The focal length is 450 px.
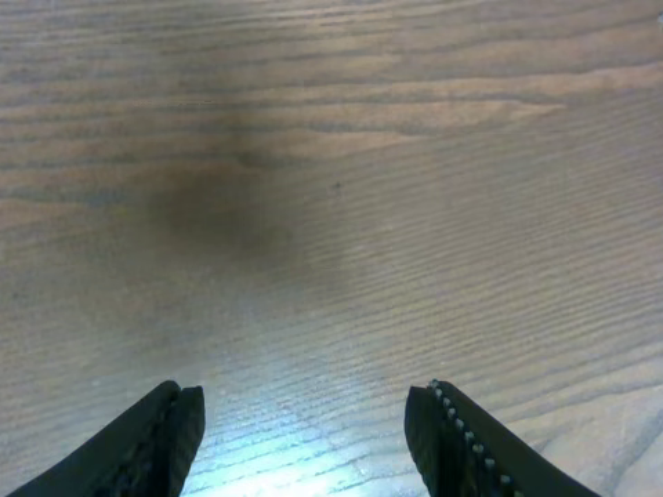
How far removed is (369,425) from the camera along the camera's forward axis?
0.751ft

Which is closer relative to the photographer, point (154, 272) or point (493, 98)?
point (154, 272)

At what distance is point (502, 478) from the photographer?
0.205 feet

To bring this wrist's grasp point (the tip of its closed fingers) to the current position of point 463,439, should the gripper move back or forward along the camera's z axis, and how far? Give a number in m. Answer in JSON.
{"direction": "back", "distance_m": 0.019}

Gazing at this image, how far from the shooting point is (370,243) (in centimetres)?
24.7

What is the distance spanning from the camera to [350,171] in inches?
9.91

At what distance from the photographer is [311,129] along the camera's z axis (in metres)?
0.251

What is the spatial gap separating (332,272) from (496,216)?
0.344ft

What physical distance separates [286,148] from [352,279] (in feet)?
0.263

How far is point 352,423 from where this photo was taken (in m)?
0.227

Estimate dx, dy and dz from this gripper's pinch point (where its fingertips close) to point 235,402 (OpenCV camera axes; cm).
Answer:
(-4.1, 4.1, 12.1)

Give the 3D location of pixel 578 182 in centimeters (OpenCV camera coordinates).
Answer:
(15.2, -4.1, 28.4)

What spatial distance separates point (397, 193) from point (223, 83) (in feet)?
0.375

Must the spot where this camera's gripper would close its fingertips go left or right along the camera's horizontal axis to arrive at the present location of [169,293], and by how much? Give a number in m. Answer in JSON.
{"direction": "left", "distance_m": 0.074}

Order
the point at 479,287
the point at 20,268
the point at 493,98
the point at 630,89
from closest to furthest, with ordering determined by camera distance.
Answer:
the point at 20,268
the point at 479,287
the point at 493,98
the point at 630,89

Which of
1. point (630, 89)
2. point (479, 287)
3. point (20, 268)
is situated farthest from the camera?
point (630, 89)

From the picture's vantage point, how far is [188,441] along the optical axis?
0.316ft

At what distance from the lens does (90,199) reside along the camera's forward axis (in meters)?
0.218

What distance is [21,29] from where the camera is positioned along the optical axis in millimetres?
224

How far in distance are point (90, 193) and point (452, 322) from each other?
0.660 ft

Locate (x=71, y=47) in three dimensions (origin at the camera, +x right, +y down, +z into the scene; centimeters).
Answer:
(-13.8, -10.7, 22.9)

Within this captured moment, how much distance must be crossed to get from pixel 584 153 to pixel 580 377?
0.137m

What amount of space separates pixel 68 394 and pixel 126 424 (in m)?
0.161

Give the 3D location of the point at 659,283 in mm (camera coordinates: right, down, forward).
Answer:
(201, 22, 284)

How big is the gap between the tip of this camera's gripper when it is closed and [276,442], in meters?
0.138

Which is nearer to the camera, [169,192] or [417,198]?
[169,192]
